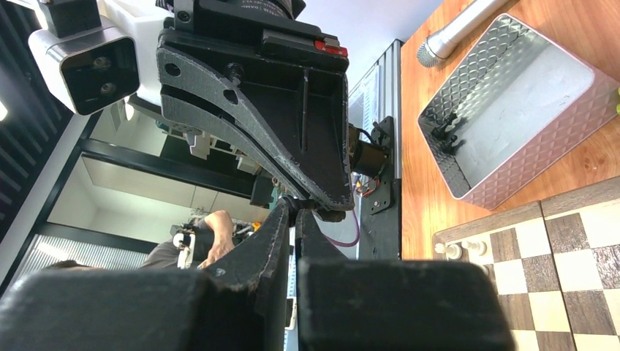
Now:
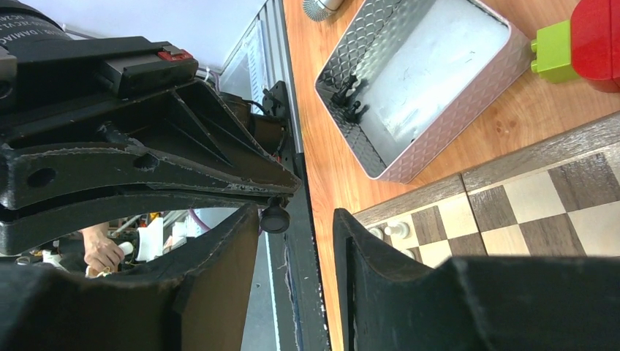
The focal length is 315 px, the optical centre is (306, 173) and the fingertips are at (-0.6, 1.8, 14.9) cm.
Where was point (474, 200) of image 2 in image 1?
[550, 225]
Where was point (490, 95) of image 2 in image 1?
[578, 134]
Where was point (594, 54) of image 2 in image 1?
out of view
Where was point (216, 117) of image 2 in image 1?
[335, 111]
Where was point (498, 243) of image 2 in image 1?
[569, 265]
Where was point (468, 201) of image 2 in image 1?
[544, 225]
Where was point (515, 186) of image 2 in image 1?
[591, 214]
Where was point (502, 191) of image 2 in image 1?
[578, 218]
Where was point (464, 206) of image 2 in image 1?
[540, 230]
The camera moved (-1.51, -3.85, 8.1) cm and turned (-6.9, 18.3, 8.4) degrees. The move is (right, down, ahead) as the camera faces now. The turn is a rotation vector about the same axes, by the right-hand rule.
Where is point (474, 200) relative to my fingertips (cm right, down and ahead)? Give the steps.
In image 1: (550, 225)
Lens distortion: small
Corrected for the turn = (550, 225) rotated by (6.9, -18.3, -8.4) degrees = (418, 158)
Disparity in x = 418 - 474 = -56 px
Pixels from centre = 418 - 306 = 112 px
Depth = (focal length · move right - pixels from centre · move ahead) / disparity = (315 · (-1.51) - 112 · 8.1) / (-56) = (-475.65 - 907.2) / (-56) = -1382.85 / (-56) = 24.7 cm
Right of the camera = (x - centre x) · depth / focal length = (474 - 306) · 24.7 / 315 = 13.2 cm
Down from the camera = (y - centre y) · depth / focal length = (200 - 173) · 24.7 / 315 = 2.1 cm
From the fingertips = (right, down, depth) - fingertips = (13.2, 2.1, 24.7) - (-0.6, 1.8, 14.9) = (13.8, 0.3, 9.8) cm
Would the fingertips close on that exact spot? no
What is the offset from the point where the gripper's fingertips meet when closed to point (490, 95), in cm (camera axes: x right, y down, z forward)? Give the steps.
In image 1: (578, 134)
Lens distortion: small
Corrected for the turn = (578, 134) rotated by (6.9, -18.3, -8.4) degrees = (432, 78)
Disparity in x = 432 - 490 = -58 px
Pixels from centre = 432 - 306 = 126 px
Depth = (focal length · move right - pixels from centre · move ahead) / disparity = (315 · (-1.51) - 126 · 8.1) / (-58) = (-475.65 - 1020.6) / (-58) = -1496.25 / (-58) = 25.8 cm
Right of the camera = (x - centre x) · depth / focal length = (490 - 306) · 25.8 / 315 = 15.1 cm
Down from the camera = (y - centre y) · depth / focal length = (95 - 173) · 25.8 / 315 = -6.4 cm
From the fingertips = (right, down, depth) - fingertips = (15.1, -6.4, 25.8) - (-0.6, 1.8, 14.9) = (15.7, -8.2, 10.9) cm
Would the fingertips close on that exact spot? no
